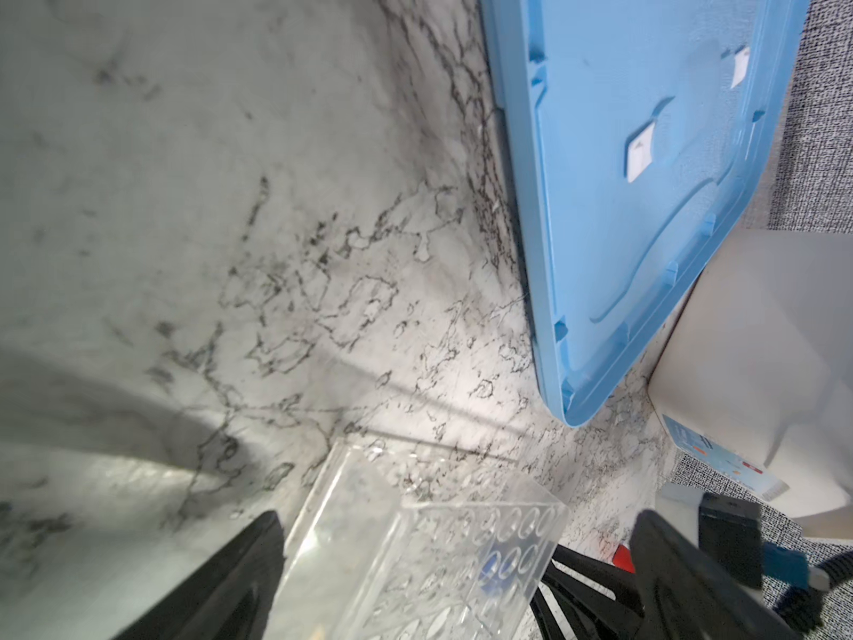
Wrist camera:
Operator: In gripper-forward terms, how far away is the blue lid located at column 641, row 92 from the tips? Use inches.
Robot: 5.2 inches
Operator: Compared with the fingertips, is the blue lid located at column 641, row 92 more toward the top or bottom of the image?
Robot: top
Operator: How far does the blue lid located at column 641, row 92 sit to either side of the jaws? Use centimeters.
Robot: 8.8 centimeters right
